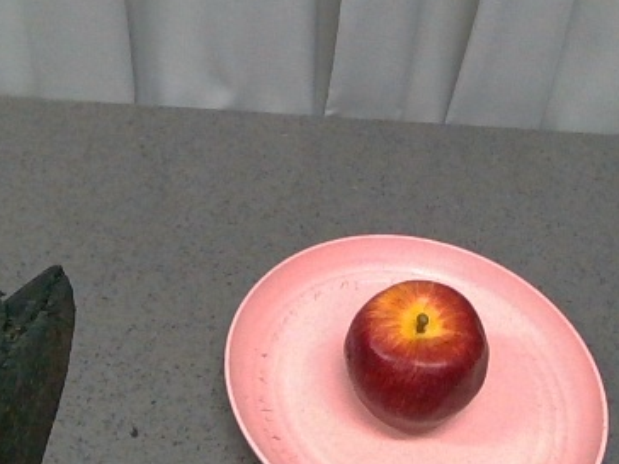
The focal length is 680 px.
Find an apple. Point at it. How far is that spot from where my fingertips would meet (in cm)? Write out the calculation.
Where the fingertips would meet: pixel (354, 288), depth ~ 10.2 cm
Apple: pixel (417, 354), depth ~ 36.1 cm
Forward = object depth - fingertip depth = 36.1 - 10.2 = 25.9 cm
Right of the fingertips ~ 6.0 cm
Down from the fingertips ~ 8.3 cm
Distance = sqrt(forward**2 + right**2 + down**2) = sqrt(25.9**2 + 6.0**2 + 8.3**2) = 27.9 cm
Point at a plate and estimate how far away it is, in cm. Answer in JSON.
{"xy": [509, 444], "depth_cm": 39.3}
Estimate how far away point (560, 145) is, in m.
0.695
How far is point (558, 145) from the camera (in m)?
0.695
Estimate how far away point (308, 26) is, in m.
0.659
